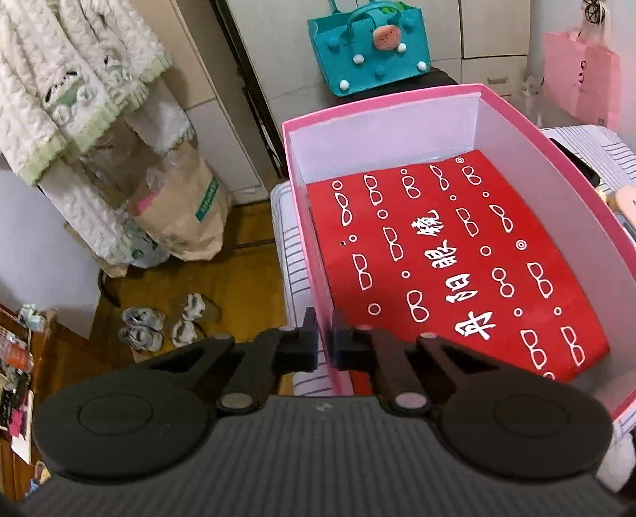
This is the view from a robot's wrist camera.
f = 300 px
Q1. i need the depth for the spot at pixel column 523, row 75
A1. approximately 34.2 in

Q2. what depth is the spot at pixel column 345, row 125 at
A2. approximately 9.9 in

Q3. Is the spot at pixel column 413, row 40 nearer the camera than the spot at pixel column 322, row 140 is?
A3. no

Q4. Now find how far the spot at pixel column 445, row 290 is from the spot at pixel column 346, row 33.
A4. approximately 25.4 in

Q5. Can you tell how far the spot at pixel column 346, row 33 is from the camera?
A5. approximately 22.5 in

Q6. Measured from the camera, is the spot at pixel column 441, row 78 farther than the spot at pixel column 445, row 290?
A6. yes

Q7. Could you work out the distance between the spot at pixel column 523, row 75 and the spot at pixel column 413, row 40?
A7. approximately 26.4 in

